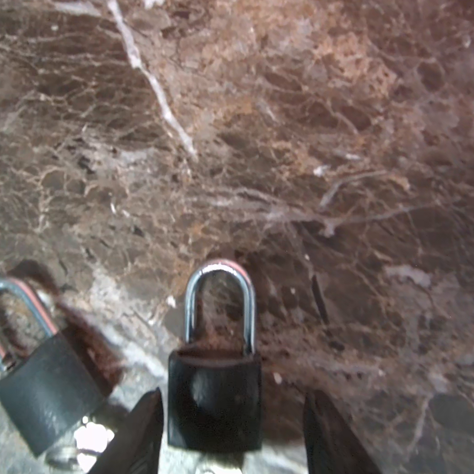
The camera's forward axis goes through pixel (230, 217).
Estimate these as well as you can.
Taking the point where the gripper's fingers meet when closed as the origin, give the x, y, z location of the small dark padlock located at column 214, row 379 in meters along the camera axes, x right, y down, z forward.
-0.004, -0.007, 0.003

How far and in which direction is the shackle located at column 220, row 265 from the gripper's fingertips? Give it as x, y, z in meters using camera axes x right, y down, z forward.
-0.002, -0.040, 0.014

